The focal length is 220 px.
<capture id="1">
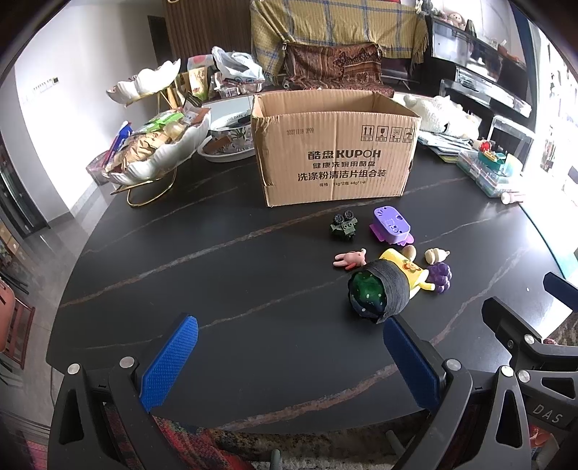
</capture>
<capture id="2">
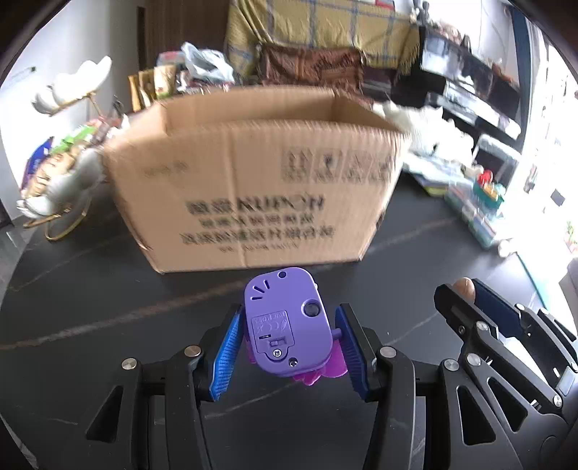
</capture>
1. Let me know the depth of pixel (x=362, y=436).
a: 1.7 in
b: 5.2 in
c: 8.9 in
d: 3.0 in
b: 5.2 in
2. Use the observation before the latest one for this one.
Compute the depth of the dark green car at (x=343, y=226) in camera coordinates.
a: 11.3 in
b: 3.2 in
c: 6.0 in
a: 11.3 in
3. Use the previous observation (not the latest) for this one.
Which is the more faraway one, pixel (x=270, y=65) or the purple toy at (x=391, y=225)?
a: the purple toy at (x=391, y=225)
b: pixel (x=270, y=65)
b: pixel (x=270, y=65)
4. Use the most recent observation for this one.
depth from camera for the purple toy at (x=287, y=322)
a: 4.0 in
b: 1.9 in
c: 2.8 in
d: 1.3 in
a: 4.0 in
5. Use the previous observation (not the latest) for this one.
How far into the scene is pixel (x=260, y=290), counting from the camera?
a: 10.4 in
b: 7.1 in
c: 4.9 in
a: 10.4 in
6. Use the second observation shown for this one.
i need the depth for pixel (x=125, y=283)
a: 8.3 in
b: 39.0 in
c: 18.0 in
a: 8.3 in
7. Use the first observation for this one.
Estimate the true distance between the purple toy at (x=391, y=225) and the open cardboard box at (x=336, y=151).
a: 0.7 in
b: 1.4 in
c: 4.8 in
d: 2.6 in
c: 4.8 in
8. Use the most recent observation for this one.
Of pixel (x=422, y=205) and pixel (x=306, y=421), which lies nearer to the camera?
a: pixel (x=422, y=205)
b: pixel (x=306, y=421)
b: pixel (x=306, y=421)
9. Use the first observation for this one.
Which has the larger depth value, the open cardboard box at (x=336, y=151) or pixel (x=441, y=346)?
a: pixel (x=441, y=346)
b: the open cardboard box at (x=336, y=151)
b: the open cardboard box at (x=336, y=151)
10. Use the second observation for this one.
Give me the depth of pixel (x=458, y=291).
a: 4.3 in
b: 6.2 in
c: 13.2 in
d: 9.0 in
a: 4.3 in
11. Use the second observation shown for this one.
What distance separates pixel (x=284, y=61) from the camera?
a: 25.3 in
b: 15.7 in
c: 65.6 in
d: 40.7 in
d: 40.7 in
